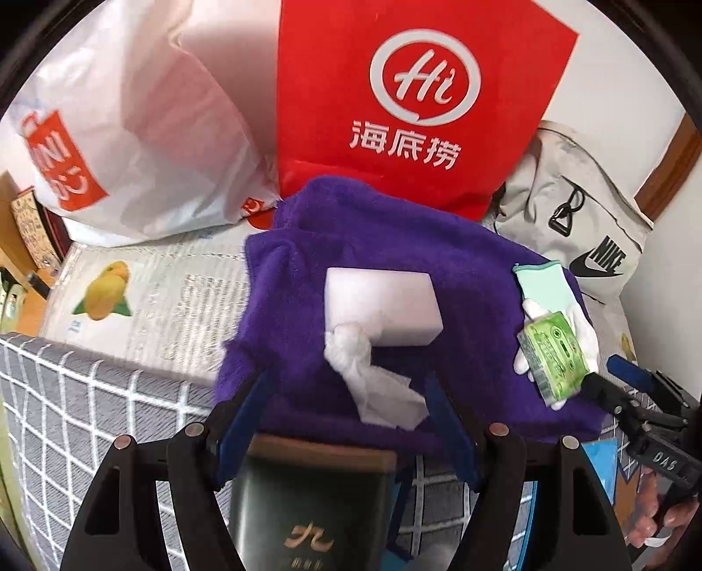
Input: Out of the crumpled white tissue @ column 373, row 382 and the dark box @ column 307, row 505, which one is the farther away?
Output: The crumpled white tissue
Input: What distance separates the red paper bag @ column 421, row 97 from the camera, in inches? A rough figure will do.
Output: 6 inches
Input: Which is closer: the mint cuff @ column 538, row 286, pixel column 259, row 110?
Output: Pixel column 259, row 110
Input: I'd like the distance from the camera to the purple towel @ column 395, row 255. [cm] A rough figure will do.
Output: 24 centimetres
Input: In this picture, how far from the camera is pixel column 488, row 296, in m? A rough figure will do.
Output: 0.24 metres
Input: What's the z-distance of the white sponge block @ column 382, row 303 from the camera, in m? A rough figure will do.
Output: 0.18 metres
